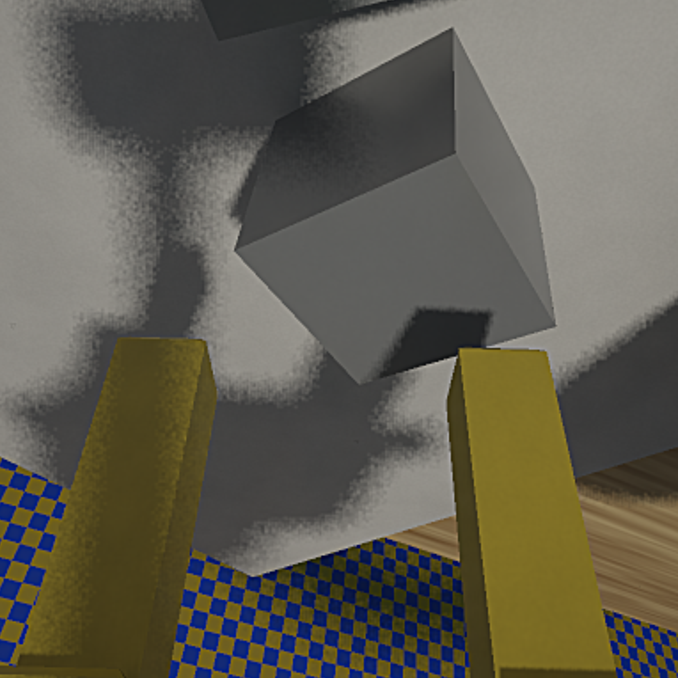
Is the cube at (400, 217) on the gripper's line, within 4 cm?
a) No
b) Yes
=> b
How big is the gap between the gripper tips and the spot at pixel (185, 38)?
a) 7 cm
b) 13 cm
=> a
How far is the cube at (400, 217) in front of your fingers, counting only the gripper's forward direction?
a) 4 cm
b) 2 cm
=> b
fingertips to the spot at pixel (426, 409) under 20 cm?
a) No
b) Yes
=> b
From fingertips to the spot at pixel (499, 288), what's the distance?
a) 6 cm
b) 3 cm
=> b
